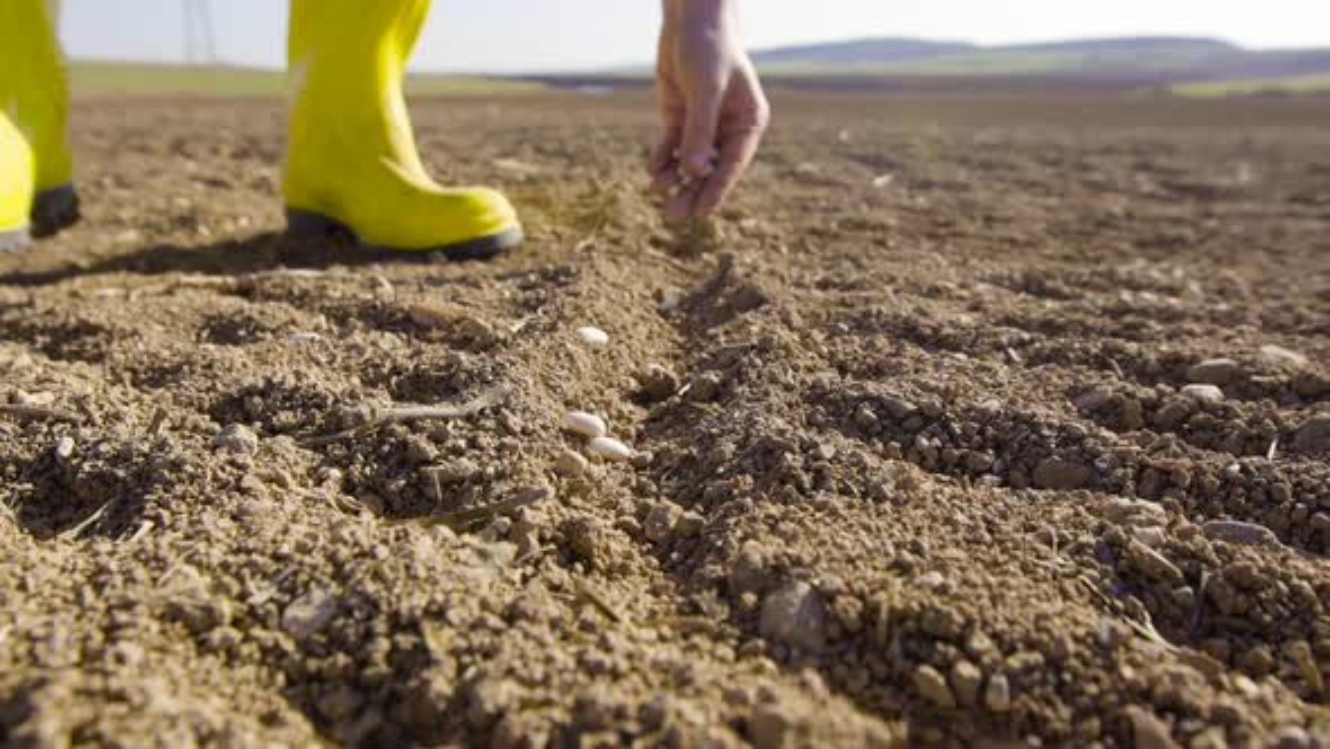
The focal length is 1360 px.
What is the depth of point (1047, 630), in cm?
83.9
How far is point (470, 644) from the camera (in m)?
0.82
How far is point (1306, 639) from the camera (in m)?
0.87
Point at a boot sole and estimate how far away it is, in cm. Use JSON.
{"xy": [346, 233], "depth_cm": 161.3}
